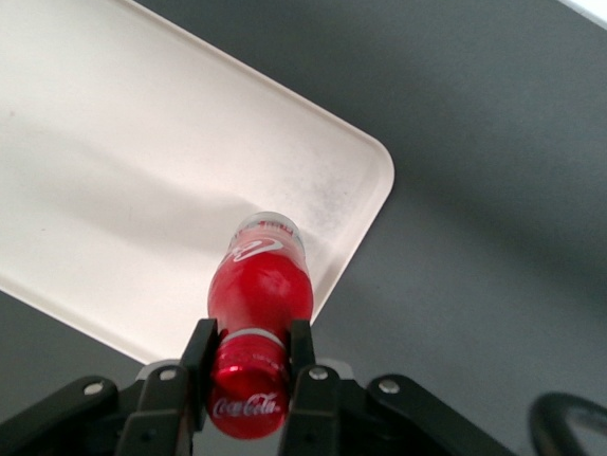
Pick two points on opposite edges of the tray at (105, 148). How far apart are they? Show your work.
Physical size ~ 27.2 cm
Opposite edges: (46, 312), (200, 41)
Size in the image = sqrt((200 - 46)**2 + (312 - 41)**2) = 312 px
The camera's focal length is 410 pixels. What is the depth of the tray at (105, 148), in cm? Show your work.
Depth = focal length * physical size / size in the image = 410 * 27.2 / 312 = 35.7 cm
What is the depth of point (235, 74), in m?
0.342
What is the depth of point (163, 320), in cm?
36.3
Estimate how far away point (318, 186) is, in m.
0.353
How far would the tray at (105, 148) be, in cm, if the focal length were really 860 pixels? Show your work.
Depth = focal length * physical size / size in the image = 860 * 27.2 / 312 = 75.0 cm
